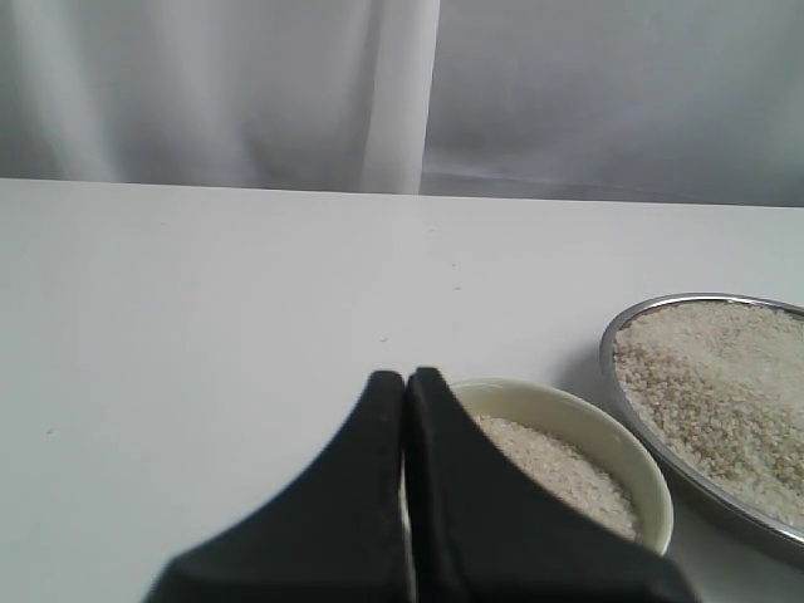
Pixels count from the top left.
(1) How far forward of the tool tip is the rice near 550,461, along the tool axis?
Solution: 6.5 in
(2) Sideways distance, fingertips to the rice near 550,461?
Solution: 3.0 in right
